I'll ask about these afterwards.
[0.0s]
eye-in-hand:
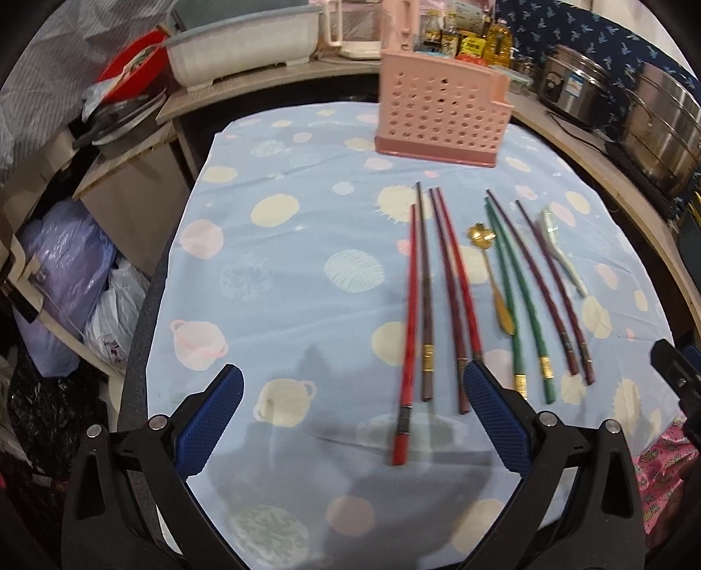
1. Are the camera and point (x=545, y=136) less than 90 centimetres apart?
Yes.
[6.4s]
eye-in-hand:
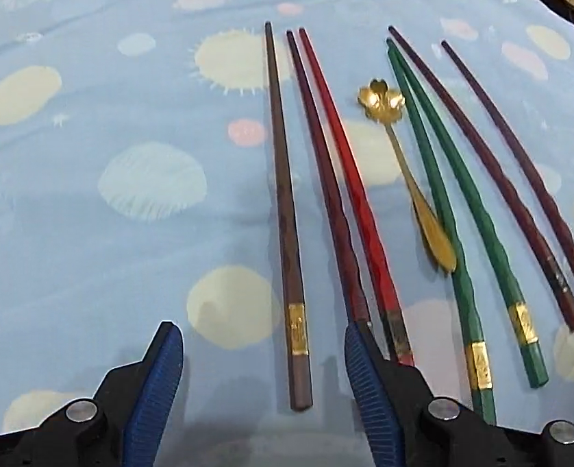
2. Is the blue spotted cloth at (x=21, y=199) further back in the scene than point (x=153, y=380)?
Yes.
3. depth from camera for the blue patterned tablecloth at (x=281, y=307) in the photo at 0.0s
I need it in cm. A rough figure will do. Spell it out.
Twenty-one centimetres.
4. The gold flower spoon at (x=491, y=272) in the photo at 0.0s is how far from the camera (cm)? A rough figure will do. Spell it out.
Twenty-three centimetres.
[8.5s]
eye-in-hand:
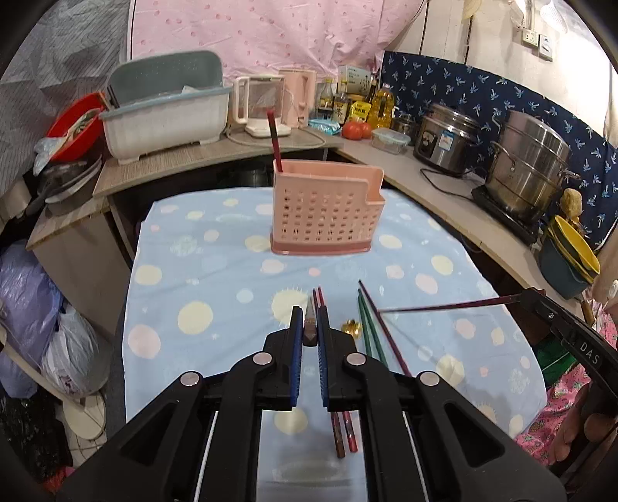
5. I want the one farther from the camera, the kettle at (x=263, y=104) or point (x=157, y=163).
The kettle at (x=263, y=104).
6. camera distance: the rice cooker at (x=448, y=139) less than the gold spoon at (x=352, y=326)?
No.
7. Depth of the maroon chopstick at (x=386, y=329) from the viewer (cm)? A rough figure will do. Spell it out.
Thirty-one centimetres.
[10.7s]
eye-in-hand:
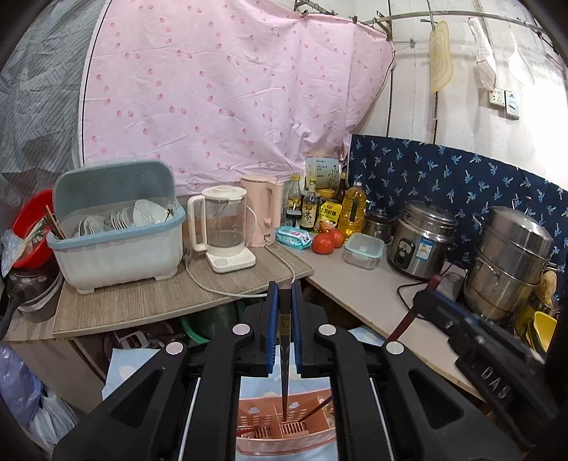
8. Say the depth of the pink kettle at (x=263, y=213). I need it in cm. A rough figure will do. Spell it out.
Seventy-five centimetres.
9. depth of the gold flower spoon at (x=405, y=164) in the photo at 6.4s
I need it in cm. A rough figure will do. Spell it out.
Twenty-one centimetres.
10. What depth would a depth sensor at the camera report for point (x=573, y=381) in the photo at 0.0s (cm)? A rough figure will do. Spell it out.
Sixteen centimetres.
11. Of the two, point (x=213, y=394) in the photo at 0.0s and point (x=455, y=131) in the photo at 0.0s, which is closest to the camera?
Point (x=213, y=394) in the photo at 0.0s.
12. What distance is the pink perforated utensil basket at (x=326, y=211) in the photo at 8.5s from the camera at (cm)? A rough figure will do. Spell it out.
Thirty-seven centimetres.
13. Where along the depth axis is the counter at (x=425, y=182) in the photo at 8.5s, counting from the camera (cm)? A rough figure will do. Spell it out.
Seventy centimetres.
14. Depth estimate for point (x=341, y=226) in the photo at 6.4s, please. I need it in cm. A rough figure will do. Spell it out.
Eighteen centimetres.
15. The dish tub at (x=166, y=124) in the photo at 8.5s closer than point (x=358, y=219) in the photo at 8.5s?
No.
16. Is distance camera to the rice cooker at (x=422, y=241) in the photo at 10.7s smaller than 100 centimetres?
Yes.
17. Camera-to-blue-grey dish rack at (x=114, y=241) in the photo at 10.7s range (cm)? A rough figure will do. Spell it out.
Forty centimetres.
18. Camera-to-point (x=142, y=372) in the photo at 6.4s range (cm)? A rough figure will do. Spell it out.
Nine centimetres.
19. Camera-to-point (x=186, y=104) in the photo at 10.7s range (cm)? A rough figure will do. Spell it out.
Sixty-one centimetres.
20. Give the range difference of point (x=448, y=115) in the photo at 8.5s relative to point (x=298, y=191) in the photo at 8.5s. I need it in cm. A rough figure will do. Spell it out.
Thirty-four centimetres.
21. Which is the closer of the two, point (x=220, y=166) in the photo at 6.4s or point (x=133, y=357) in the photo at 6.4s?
Point (x=133, y=357) in the photo at 6.4s.
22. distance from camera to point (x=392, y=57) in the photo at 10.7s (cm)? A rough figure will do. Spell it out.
Eighty-five centimetres.
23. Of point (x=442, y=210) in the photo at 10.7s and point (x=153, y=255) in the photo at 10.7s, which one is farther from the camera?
Point (x=442, y=210) in the photo at 10.7s.
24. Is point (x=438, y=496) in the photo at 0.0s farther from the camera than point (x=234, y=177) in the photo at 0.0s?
No.
